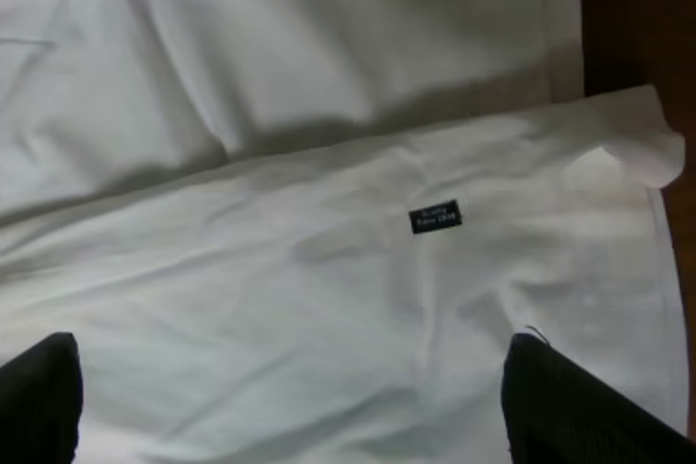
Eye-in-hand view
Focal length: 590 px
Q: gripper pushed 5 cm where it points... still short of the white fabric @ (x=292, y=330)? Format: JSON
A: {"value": true}
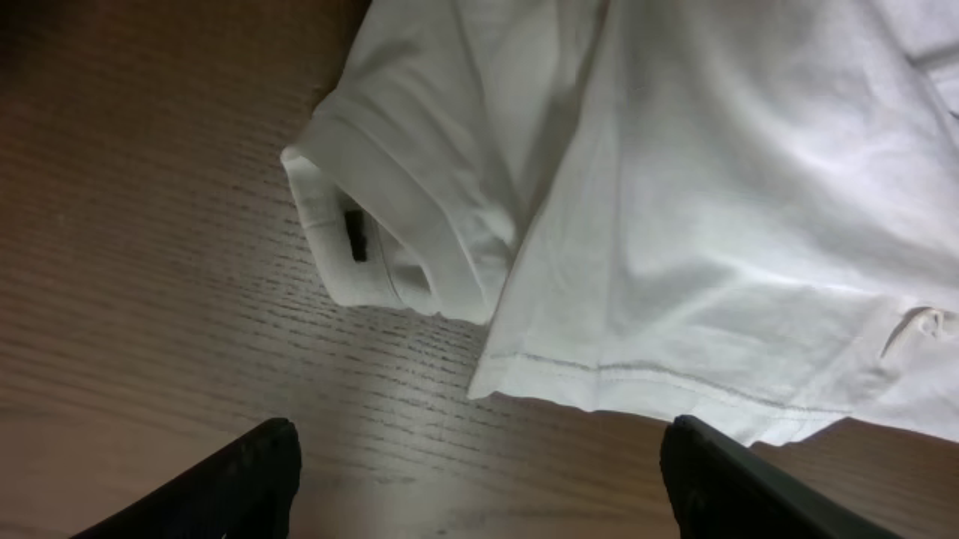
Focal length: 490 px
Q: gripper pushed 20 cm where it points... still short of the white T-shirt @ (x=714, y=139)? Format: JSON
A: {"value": false}
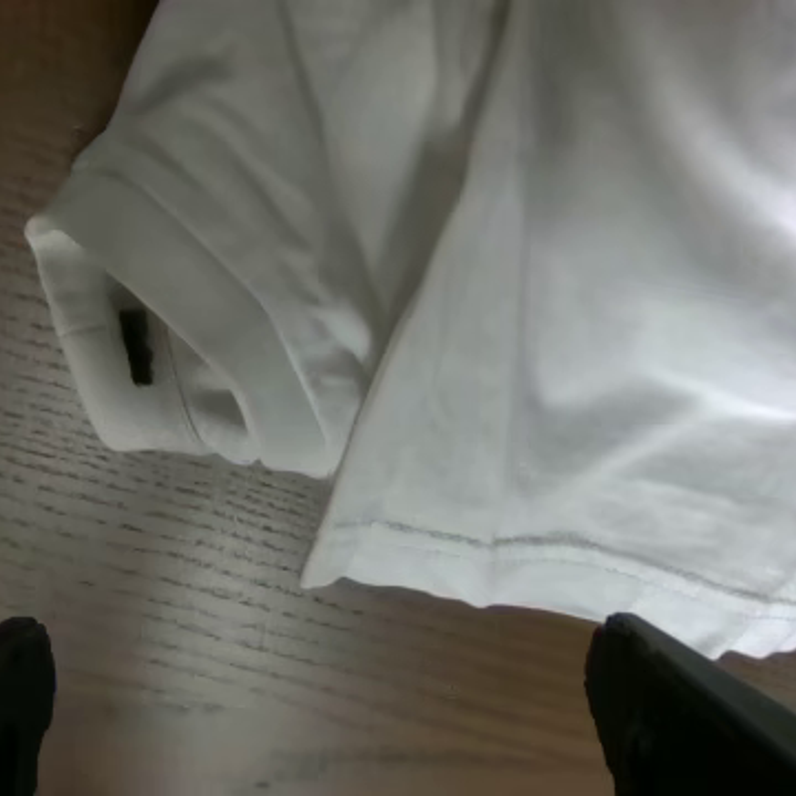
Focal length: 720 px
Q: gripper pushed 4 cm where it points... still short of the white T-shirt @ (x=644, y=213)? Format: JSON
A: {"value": true}
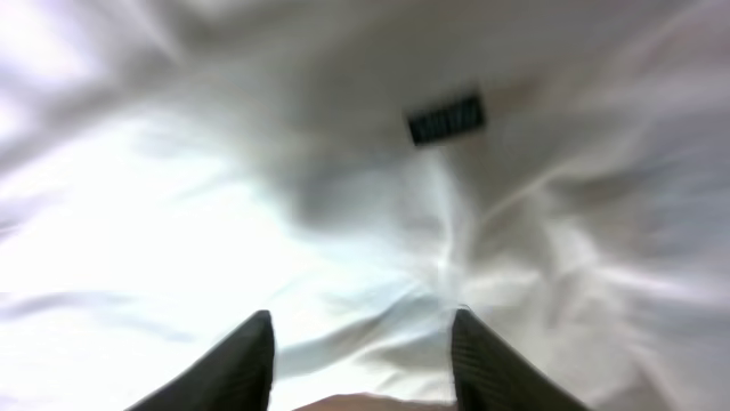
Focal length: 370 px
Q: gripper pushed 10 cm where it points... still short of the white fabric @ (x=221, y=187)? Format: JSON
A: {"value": false}
